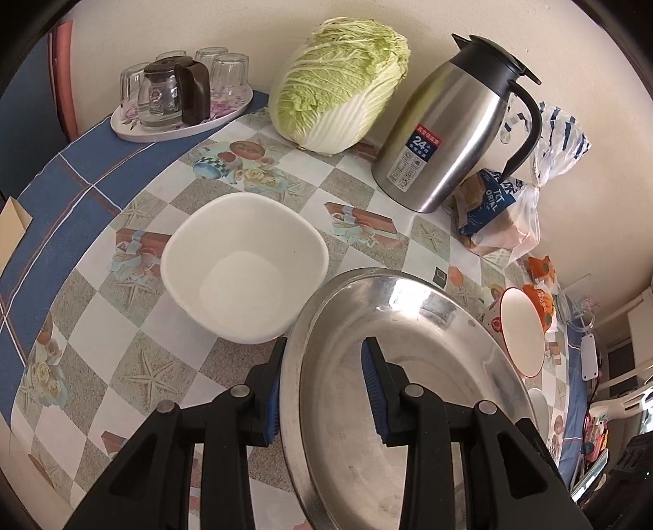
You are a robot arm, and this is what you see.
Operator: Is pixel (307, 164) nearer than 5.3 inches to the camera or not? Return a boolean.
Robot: false
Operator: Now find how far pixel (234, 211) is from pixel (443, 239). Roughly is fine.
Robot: 11 inches
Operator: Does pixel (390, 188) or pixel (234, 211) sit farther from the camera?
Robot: pixel (390, 188)
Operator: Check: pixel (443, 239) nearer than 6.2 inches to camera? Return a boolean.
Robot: false
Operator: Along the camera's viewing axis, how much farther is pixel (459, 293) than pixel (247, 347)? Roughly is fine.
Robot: 4 inches
